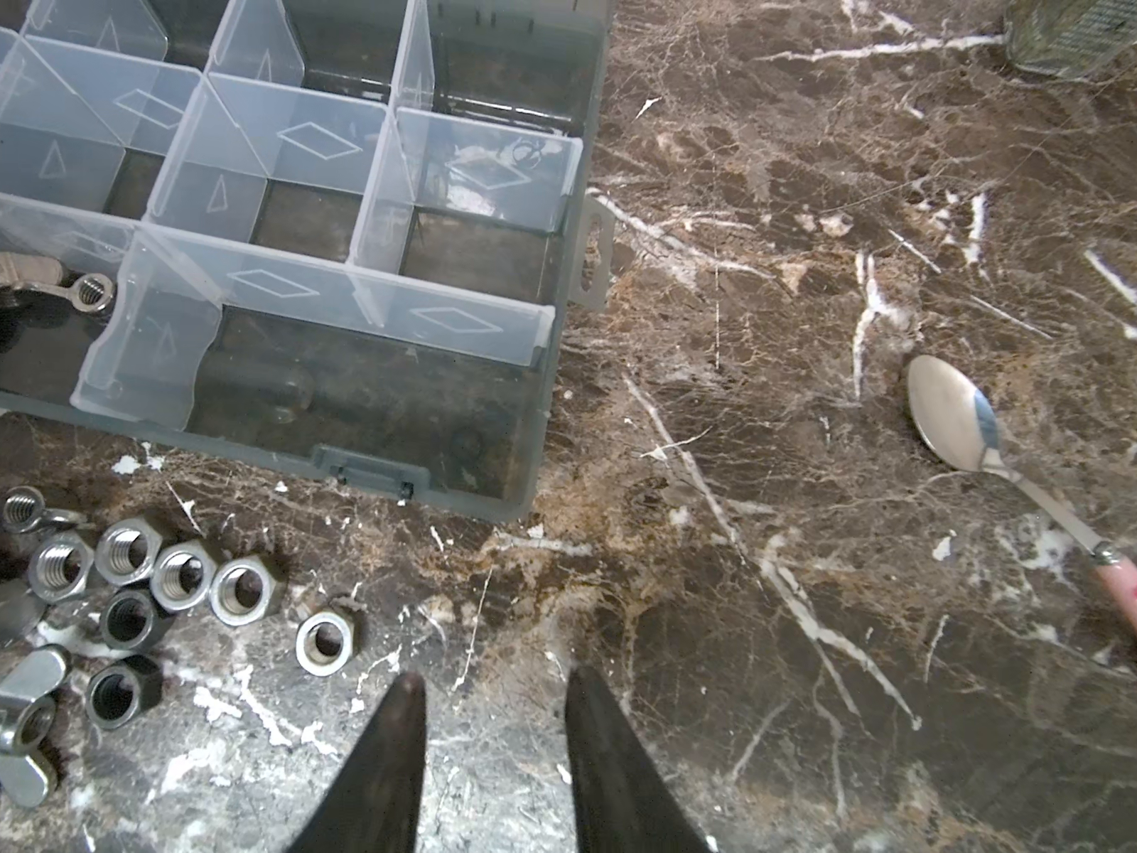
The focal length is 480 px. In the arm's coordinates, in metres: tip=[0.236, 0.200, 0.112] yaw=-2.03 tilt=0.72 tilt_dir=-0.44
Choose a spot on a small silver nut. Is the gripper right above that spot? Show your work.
Small silver nut: at (249, 588)
Spot straight below the gripper: (497, 622)
Gap right in the image ≈ -0.101 m
Gap up in the image ≈ 0.013 m
Image right, in the arm's axes = (cos(yaw), sin(yaw)) = (cos(-2.03), sin(-2.03)) = (-0.443, -0.896)
Image up, in the arm's axes = (-sin(yaw), cos(yaw)) = (0.896, -0.443)
Move = gap right · image right + gap up · image up = -0.101 · (-0.443, -0.896) + 0.013 · (0.896, -0.443) = (0.056, 0.085) m
Target = tip + move = (0.236, 0.200) + (0.056, 0.085) = (0.292, 0.285) m
Distance to move = √(0.056² + 0.085²) = 0.102 m
Lined up (within 0.02 m)? 0.102 ≥ 0.02, so no
